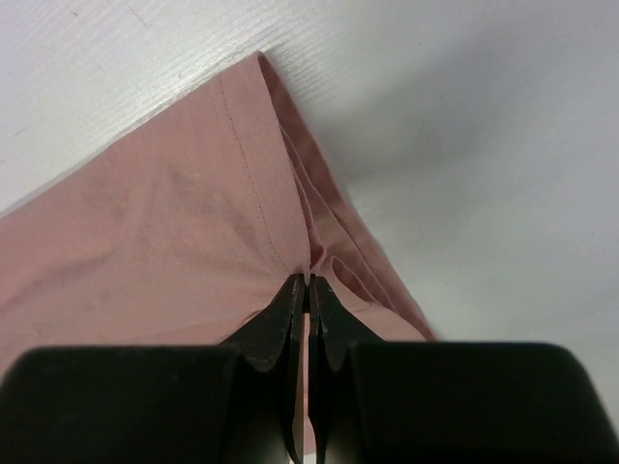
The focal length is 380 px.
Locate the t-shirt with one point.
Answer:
[174,222]

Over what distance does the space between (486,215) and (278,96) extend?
0.384 ft

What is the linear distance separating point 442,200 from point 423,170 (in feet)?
0.062

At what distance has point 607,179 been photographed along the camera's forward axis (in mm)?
178

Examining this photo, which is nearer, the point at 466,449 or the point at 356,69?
the point at 466,449

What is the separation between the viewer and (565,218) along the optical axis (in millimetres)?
188

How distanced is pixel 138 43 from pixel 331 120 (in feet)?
0.303

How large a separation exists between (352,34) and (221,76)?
60 millimetres

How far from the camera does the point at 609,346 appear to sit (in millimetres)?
217

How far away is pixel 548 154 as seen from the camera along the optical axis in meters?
0.175

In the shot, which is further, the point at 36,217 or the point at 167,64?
the point at 36,217

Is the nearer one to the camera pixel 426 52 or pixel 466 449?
pixel 466 449

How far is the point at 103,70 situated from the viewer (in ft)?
0.570

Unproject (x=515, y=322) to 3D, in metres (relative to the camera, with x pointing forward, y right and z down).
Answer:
(0.215, 0.119, 0.052)

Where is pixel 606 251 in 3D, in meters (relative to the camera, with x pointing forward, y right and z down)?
(0.193, 0.154, 0.011)

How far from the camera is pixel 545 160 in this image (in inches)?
6.96

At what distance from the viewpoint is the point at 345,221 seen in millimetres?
193

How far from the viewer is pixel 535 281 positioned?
0.667 feet
